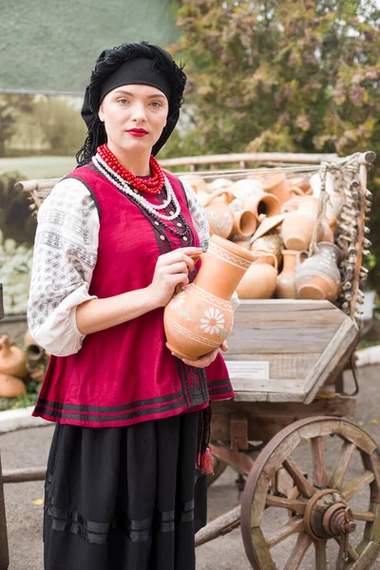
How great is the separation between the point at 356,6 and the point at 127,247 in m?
5.23

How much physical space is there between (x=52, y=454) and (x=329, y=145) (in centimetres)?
514

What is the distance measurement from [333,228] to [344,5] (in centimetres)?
348

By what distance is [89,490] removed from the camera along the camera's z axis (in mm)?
1545

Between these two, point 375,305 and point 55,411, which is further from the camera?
point 375,305

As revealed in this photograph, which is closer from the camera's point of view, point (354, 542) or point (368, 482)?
point (368, 482)

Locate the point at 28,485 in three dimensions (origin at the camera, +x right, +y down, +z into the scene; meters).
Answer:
(-0.89, 1.11, 3.50)

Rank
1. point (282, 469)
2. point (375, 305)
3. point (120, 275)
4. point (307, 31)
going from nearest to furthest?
point (120, 275), point (282, 469), point (307, 31), point (375, 305)

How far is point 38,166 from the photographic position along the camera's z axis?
5395mm

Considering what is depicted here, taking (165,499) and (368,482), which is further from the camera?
(368,482)

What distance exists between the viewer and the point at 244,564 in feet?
8.83

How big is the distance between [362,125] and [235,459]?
152 inches

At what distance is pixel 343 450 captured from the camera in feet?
7.80

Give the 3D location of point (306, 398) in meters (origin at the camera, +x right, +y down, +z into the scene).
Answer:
(0.45, 0.44, 2.44)

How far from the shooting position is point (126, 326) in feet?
5.09

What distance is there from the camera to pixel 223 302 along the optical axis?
1541 millimetres

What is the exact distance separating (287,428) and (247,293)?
2.16ft

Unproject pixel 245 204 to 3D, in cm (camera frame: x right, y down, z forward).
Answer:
(29, -42, 331)

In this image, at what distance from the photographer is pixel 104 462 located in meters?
1.54

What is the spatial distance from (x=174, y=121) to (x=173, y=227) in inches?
13.5

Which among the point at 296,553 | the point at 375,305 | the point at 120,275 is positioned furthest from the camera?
the point at 375,305

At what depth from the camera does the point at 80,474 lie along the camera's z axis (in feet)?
5.24

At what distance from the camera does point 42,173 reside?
5422 millimetres
